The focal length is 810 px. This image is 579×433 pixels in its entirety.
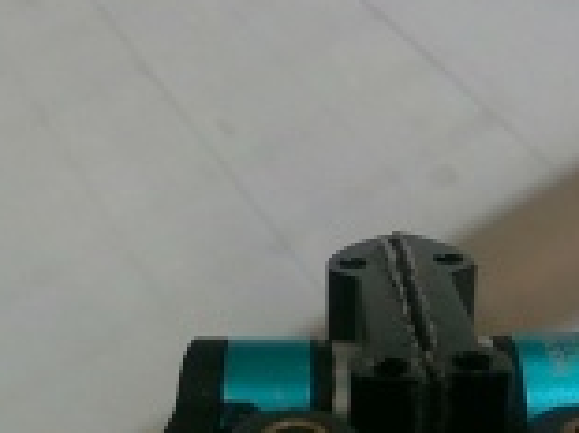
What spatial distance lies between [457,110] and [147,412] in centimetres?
8.4

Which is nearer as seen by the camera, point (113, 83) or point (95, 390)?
point (95, 390)

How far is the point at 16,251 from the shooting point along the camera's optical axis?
15.5 cm

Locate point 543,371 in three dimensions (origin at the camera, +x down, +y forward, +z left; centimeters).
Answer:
(1.4, 7.3, -2.3)

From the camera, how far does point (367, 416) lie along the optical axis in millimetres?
73

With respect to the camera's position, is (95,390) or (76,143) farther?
(76,143)

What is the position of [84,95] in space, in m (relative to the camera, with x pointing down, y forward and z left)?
(-0.026, 0.180, 0.045)

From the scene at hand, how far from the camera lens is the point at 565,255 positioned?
0.451ft

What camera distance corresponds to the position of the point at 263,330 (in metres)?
0.14

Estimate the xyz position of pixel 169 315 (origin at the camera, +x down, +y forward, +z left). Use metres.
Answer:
(0.017, 0.141, 0.021)

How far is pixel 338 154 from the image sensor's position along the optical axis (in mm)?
159

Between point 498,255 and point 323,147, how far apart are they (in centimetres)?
4.2

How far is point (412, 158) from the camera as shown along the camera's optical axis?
0.16m

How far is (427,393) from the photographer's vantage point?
0.239ft

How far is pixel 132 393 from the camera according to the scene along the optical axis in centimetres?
13.3

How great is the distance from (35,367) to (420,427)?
0.09 m

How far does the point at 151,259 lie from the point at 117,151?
0.03 meters

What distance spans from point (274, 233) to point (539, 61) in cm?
6.7

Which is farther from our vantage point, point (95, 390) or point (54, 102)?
point (54, 102)

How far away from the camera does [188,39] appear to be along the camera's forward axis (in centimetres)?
18.7
